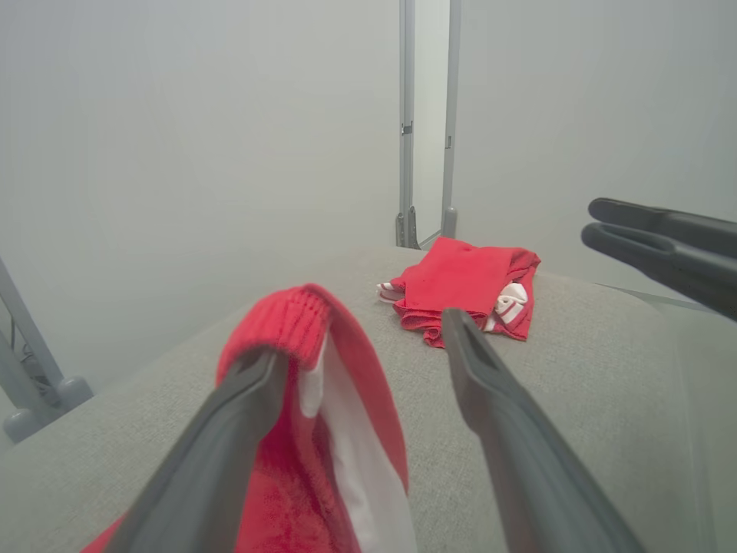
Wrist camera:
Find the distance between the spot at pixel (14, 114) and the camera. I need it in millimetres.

450 millimetres

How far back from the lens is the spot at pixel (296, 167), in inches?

33.7 inches

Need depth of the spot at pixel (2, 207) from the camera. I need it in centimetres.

46.7 centimetres

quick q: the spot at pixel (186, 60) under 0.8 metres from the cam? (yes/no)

Yes

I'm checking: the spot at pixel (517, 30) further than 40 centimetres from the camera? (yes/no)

Yes

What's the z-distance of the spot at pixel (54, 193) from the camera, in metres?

0.508 metres

